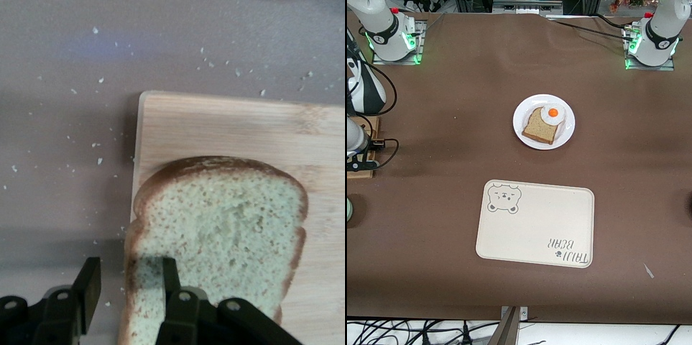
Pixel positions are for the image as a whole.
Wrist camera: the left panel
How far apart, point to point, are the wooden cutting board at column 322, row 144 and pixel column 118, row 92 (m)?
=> About 0.125 meters.
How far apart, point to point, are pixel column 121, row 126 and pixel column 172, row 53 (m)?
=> About 0.048 meters.
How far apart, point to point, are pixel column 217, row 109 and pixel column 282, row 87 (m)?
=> About 0.049 meters.
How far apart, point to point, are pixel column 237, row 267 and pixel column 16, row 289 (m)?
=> About 0.143 meters.
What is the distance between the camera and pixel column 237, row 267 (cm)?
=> 17.0 centimeters, roughly.
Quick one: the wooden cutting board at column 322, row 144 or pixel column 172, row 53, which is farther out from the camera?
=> The farther one is the wooden cutting board at column 322, row 144.
